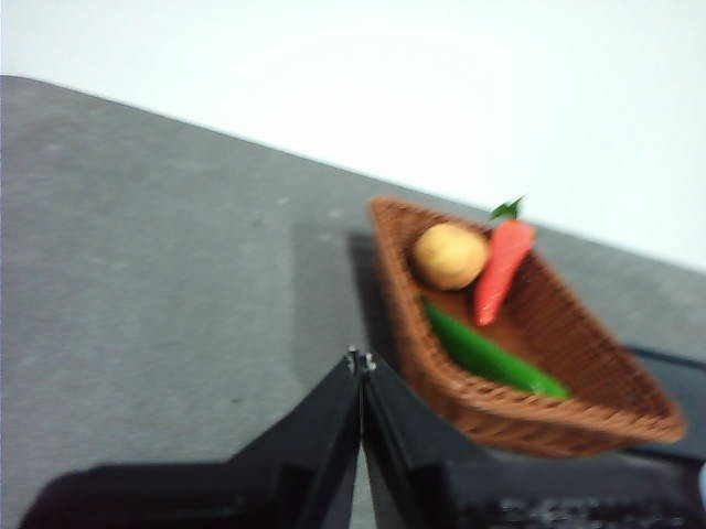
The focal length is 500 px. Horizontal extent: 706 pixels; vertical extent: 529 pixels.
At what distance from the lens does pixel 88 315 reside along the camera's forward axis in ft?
1.031

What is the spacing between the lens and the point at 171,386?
290 mm

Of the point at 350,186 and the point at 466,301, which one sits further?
the point at 350,186

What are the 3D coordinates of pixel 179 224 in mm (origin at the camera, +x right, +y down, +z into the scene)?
(-163, -37, 451)

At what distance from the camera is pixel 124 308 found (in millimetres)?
332

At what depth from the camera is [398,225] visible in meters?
0.523

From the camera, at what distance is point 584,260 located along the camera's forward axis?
798 mm

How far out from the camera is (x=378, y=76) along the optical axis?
70.8 centimetres

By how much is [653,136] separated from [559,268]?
1.012 feet

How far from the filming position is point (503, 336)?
18.13 inches

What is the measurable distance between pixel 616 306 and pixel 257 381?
1.754 ft

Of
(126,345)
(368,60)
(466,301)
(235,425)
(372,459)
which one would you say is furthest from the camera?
(368,60)

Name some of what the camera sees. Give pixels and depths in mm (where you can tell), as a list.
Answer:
- table (167, 277): 377 mm
- basket (617, 412)
- potato (449, 254): 457 mm
- pepper (485, 355): 368 mm
- carrot (502, 270): 488 mm

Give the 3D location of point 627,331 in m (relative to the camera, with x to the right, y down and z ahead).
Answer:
(0.320, 0.079, 0.607)

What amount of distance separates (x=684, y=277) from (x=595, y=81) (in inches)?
16.69

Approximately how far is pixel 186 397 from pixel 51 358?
75 mm

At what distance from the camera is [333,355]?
0.366m

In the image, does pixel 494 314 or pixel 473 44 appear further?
pixel 473 44
